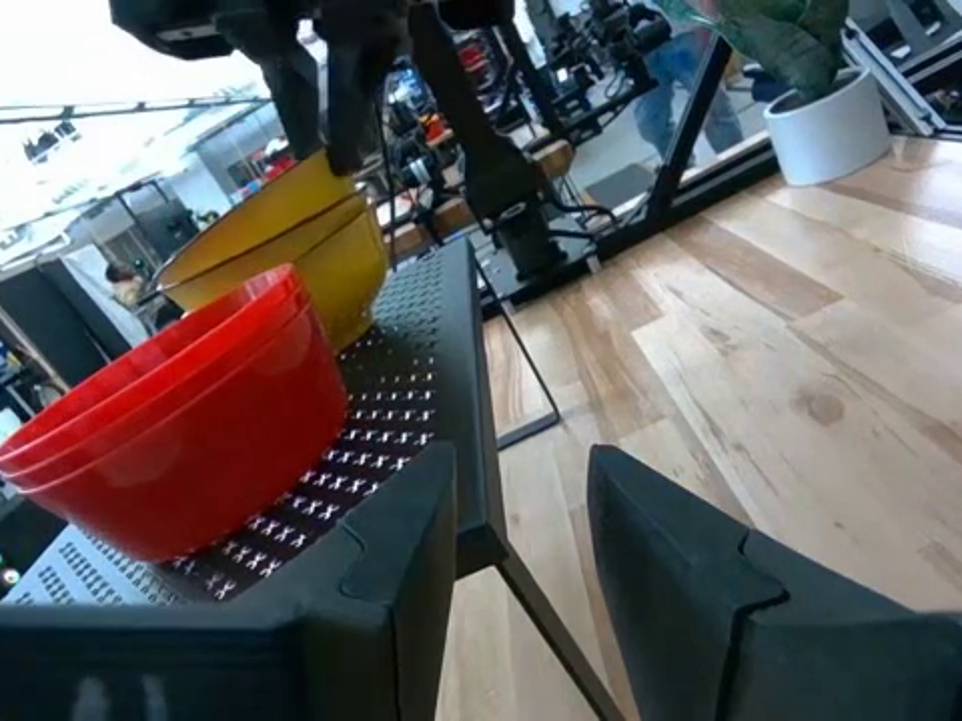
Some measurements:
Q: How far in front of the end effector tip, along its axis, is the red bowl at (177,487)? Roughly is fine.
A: Roughly 7 cm ahead of the tips.
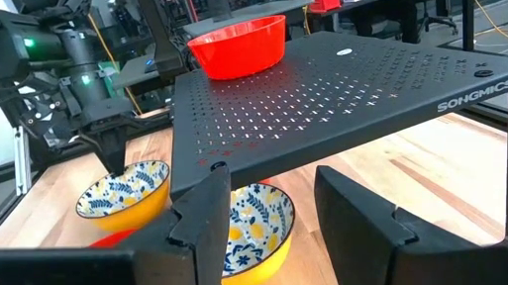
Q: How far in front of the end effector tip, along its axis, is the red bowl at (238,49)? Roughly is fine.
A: Roughly 26 cm ahead of the tips.
